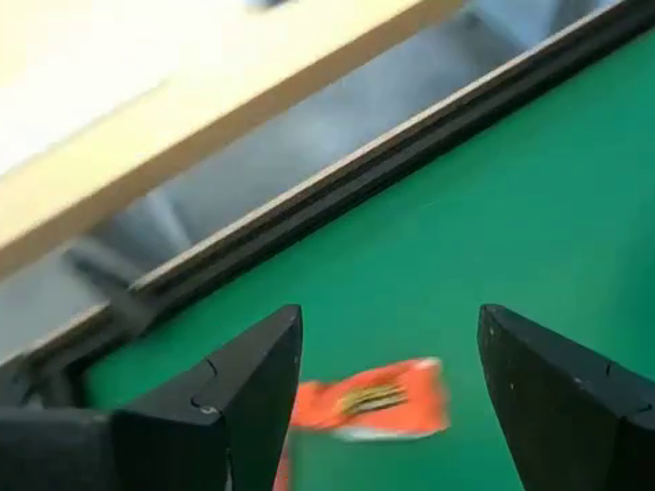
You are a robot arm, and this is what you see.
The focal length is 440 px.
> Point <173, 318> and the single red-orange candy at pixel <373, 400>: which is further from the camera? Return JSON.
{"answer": "point <173, 318>"}
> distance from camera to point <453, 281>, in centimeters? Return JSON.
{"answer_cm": 25.1}
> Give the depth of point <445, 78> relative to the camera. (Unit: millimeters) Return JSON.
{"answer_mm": 313}
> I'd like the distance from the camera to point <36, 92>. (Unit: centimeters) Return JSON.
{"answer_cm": 34.0}
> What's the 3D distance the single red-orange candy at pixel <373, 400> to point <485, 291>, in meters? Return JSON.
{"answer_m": 0.087}
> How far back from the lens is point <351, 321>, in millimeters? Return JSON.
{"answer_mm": 252}
